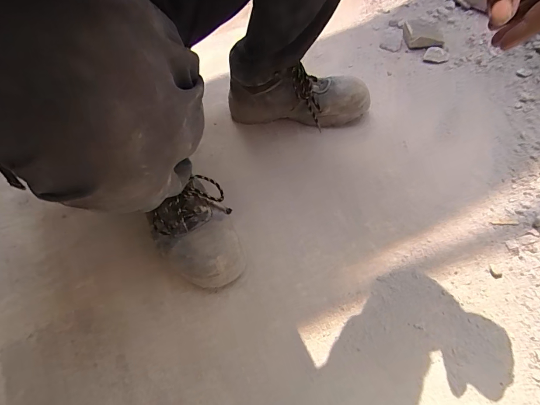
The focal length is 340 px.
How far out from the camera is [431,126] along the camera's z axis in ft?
2.12

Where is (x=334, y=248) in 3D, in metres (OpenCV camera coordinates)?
(0.100, 0.071, 0.509)

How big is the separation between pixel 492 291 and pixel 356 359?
0.702 ft

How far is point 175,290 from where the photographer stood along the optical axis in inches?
19.34

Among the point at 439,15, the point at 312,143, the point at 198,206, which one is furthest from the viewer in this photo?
the point at 439,15

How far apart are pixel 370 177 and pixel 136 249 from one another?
16.44 inches

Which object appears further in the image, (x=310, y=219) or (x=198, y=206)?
(x=310, y=219)

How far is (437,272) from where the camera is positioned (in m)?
0.47

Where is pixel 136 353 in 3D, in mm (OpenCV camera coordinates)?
(-178, 203, 446)

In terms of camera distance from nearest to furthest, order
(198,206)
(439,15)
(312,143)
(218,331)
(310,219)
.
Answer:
(218,331) < (198,206) < (310,219) < (312,143) < (439,15)

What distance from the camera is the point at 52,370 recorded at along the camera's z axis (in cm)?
44.9

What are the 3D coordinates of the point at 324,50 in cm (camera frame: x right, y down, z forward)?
(13.7, -37.8, 85.7)

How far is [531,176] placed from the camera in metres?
0.55

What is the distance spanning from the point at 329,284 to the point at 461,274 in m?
0.19

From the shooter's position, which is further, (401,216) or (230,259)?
(401,216)

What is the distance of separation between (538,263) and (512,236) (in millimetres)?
49

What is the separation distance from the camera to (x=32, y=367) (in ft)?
1.50

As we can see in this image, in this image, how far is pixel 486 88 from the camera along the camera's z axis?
0.70 m

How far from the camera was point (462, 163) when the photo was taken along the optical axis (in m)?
0.58

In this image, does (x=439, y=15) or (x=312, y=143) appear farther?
(x=439, y=15)

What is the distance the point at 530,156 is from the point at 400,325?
40.1 centimetres

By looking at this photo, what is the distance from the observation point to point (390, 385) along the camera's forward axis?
387 millimetres
